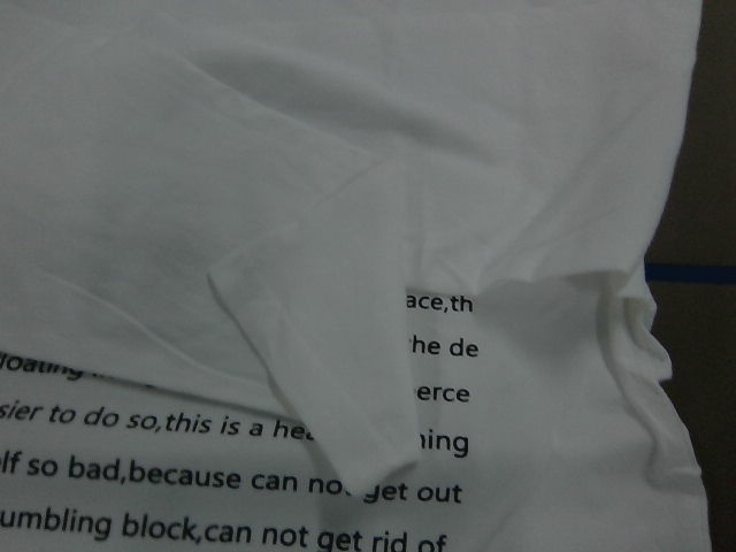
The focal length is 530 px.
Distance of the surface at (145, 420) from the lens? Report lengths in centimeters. 23.0 centimeters
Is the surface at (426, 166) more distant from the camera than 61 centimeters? no
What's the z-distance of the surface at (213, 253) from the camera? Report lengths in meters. 0.258 meters
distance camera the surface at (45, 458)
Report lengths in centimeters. 22.3 centimeters
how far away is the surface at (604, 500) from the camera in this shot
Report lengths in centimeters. 22.3 centimeters
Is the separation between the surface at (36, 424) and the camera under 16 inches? yes
